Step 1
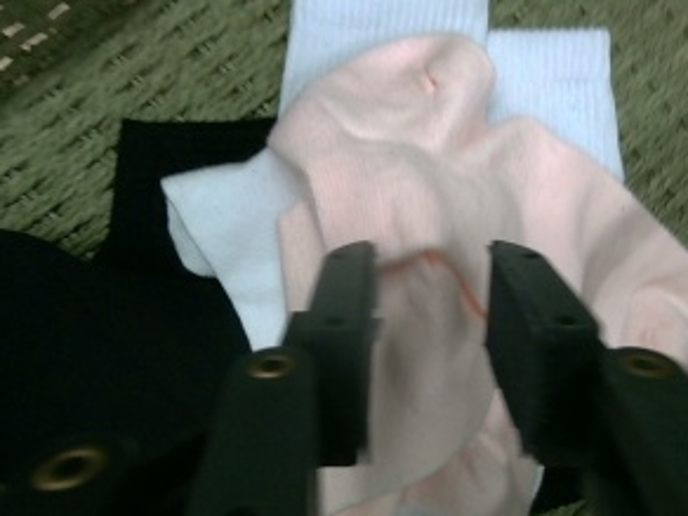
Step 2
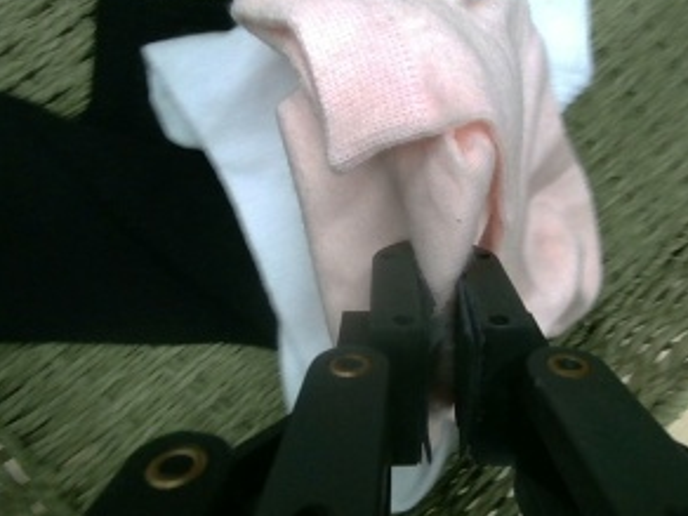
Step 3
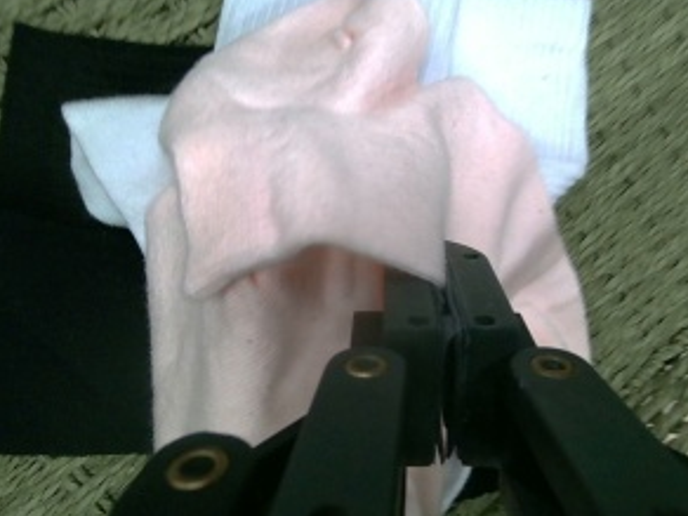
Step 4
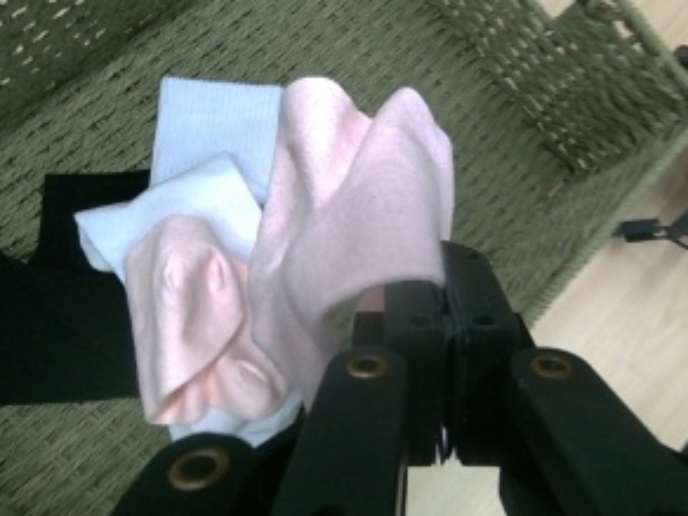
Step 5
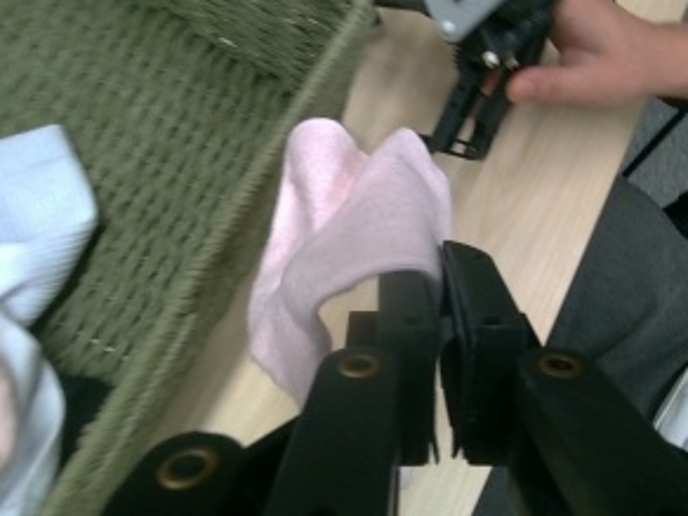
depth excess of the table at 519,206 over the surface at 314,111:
12.0 cm
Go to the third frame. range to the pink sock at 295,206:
10.3 cm
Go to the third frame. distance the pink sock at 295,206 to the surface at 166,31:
9.3 cm
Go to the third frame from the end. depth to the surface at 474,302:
8.6 cm
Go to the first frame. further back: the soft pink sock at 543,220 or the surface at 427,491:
the soft pink sock at 543,220
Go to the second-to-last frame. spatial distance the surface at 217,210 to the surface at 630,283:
28.4 cm
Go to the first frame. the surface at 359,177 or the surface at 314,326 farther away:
the surface at 359,177
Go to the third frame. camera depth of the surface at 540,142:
16.2 cm
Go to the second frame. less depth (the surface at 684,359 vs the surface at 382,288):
the surface at 382,288
